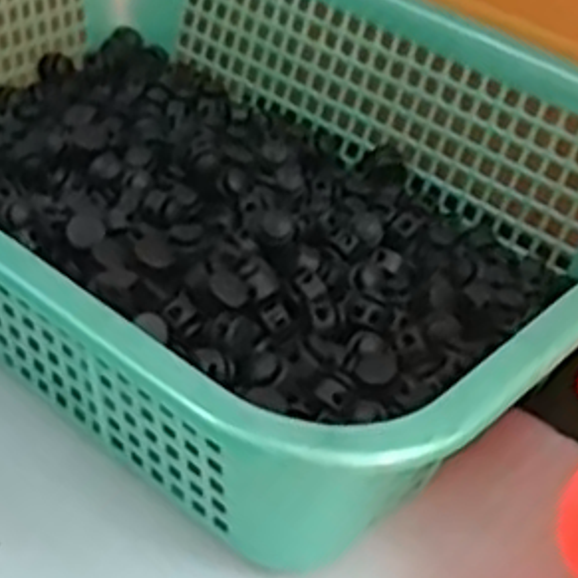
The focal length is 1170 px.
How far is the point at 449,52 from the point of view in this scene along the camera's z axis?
585mm

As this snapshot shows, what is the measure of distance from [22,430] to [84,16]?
0.290 m

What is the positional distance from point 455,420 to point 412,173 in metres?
0.274

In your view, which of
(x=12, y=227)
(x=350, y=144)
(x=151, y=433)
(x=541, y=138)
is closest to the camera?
(x=151, y=433)

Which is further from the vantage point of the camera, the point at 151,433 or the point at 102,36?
the point at 102,36

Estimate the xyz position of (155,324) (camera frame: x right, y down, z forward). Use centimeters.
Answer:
(-5.2, 1.4, 44.9)

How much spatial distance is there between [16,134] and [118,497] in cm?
22.7

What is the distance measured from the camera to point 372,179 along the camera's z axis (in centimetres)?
60.7

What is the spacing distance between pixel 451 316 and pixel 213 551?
5.89 inches

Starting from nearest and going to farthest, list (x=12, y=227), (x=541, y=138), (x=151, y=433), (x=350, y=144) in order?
1. (x=151, y=433)
2. (x=12, y=227)
3. (x=541, y=138)
4. (x=350, y=144)

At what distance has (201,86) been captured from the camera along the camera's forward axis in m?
0.668

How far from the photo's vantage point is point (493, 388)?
0.371 meters

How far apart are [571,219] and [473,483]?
0.514 feet

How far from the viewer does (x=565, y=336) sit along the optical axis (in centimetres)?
39.8

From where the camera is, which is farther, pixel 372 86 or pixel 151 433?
pixel 372 86

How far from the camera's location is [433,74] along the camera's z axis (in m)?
0.598

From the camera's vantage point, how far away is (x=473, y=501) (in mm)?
470

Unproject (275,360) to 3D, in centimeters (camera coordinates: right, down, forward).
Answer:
(-0.6, 2.7, 44.6)

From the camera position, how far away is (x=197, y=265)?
1.575 feet

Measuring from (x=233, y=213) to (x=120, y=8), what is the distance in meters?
0.205

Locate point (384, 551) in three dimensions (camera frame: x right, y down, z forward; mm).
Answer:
(36, 99, 445)

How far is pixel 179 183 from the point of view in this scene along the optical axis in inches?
21.87
